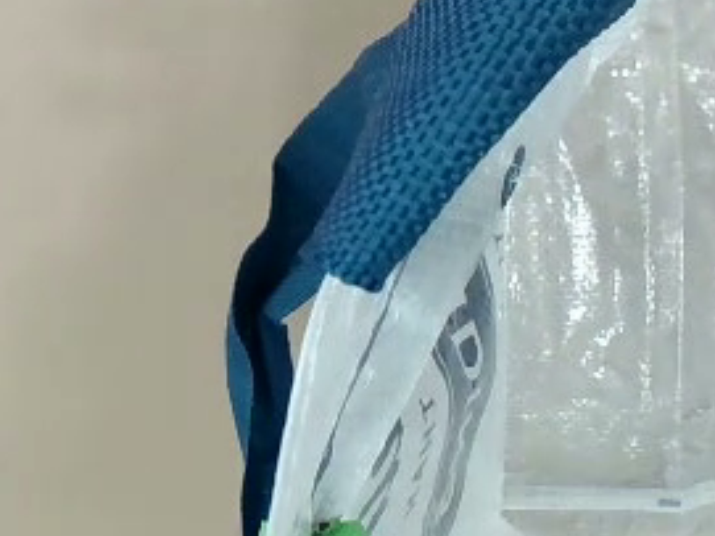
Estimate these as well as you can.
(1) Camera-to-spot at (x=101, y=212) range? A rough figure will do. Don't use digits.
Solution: thirty-seven centimetres
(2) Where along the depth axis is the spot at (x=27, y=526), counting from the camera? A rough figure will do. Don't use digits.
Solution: thirty-nine centimetres
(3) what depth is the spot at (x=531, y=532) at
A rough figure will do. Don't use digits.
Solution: thirty-seven centimetres
